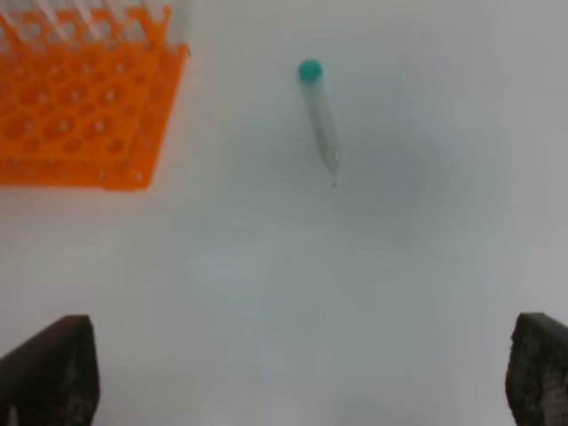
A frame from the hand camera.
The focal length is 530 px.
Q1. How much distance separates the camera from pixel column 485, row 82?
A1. Along the camera's viewing axis, pixel column 485, row 82 is 47.5 cm out.

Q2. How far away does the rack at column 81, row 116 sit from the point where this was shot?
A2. Along the camera's viewing axis, the rack at column 81, row 116 is 44.7 cm out.

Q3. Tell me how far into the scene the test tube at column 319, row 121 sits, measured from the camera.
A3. The distance between the camera and the test tube at column 319, row 121 comes out to 47.8 cm.

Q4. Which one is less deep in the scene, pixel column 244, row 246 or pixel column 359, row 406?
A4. Pixel column 244, row 246 and pixel column 359, row 406 differ in depth, and the closer of them is pixel column 359, row 406.

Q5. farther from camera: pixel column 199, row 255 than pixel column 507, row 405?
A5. Yep

